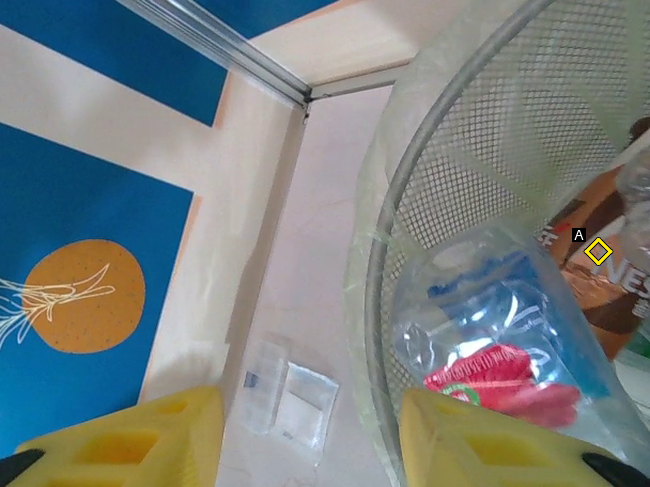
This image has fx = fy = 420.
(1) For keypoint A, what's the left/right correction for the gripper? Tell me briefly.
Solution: Looks like 12.6 centimetres to the right.
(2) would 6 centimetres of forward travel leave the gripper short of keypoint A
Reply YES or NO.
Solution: YES.
